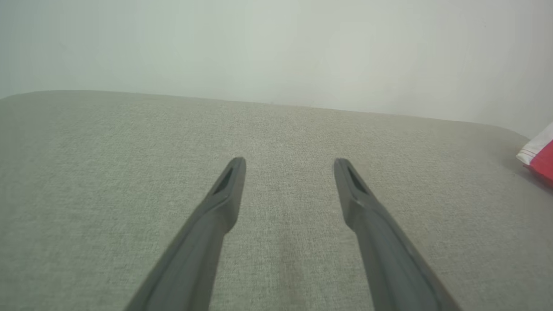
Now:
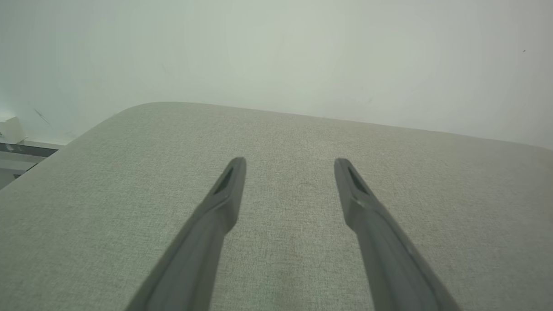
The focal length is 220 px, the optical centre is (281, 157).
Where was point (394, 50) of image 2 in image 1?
[348, 21]
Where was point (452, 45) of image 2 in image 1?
[410, 16]
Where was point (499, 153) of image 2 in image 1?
[463, 139]
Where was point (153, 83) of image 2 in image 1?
[42, 65]
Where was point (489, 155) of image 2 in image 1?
[454, 143]
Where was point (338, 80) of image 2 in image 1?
[285, 57]
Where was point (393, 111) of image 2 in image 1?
[348, 93]
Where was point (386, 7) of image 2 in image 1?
out of view
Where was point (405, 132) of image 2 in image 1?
[362, 120]
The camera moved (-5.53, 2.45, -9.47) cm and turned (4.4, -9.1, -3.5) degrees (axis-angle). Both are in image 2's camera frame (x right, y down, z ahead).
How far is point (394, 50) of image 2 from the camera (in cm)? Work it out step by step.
In image 1: (348, 21)
Lens distortion: small
With the camera's turn undone = (348, 21) rotated by (-4.4, 9.1, 3.5) degrees = (393, 41)
Disparity in y = 41 - 50 = -9 px, too small to triangulate
Depth ~ 56.8 cm
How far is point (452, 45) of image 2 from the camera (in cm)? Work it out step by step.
In image 1: (410, 16)
Lens distortion: too large to triangulate
Depth ~ 55.5 cm
